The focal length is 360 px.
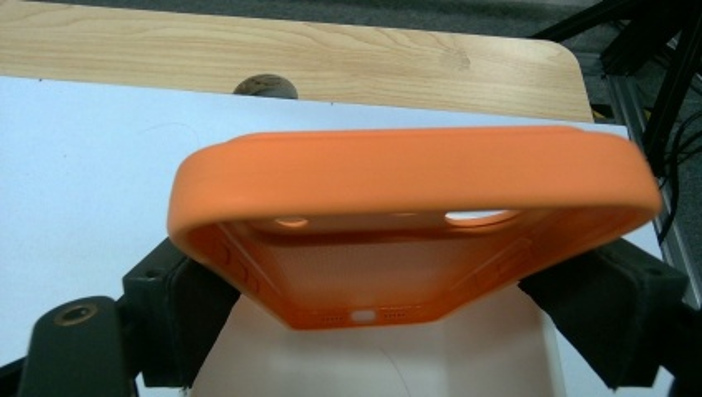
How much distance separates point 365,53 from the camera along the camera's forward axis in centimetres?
29.1

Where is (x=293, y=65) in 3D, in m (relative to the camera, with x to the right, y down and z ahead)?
(-0.045, -0.105, 0.284)

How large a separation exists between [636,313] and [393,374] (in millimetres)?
131

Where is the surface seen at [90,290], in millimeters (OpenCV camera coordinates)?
(-138, 49, 189)

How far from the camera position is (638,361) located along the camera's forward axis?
0.067 meters

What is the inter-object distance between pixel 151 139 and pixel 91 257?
78mm

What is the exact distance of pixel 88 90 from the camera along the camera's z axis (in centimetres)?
24.3

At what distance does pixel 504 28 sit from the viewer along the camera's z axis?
1183 millimetres

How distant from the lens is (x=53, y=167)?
21.9 centimetres

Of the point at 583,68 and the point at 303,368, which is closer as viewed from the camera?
the point at 303,368

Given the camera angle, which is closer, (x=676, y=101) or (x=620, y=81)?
(x=676, y=101)

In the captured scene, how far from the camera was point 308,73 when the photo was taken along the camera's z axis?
0.281 meters

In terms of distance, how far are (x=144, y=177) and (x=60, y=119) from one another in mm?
77

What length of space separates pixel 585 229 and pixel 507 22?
1.367m

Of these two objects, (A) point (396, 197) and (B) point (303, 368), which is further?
(B) point (303, 368)

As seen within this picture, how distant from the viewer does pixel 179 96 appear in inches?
9.56

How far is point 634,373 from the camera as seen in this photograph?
6.8 centimetres

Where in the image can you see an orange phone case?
[414, 224]
